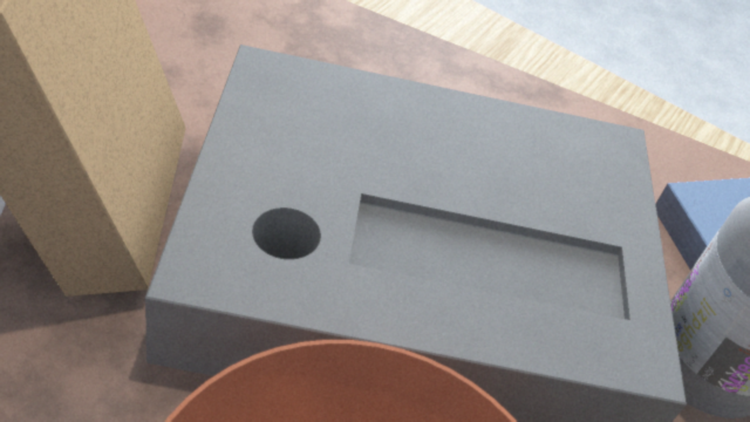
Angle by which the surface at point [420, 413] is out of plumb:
20°
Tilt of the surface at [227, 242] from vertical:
90°
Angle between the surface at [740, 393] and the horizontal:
89°
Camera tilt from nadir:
44°
